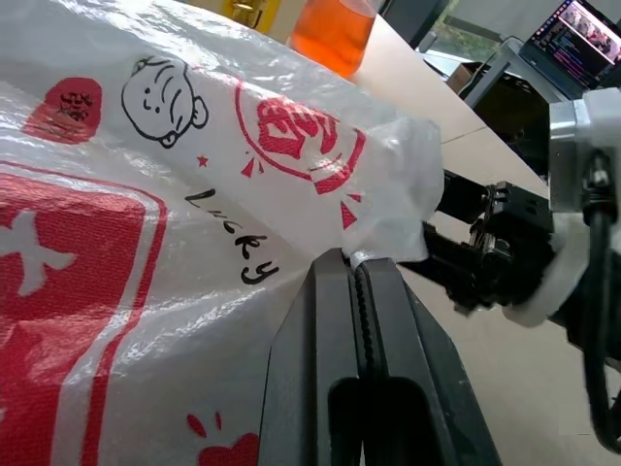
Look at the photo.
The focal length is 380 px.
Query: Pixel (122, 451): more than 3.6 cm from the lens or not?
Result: yep
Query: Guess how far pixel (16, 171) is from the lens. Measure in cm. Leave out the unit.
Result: 10.4
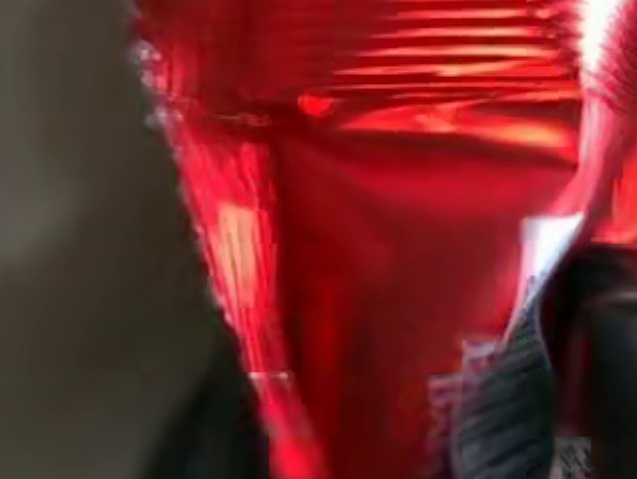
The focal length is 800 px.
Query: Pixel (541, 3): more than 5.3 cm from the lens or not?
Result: yep
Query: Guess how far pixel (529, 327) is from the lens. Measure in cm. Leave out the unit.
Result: 7.3
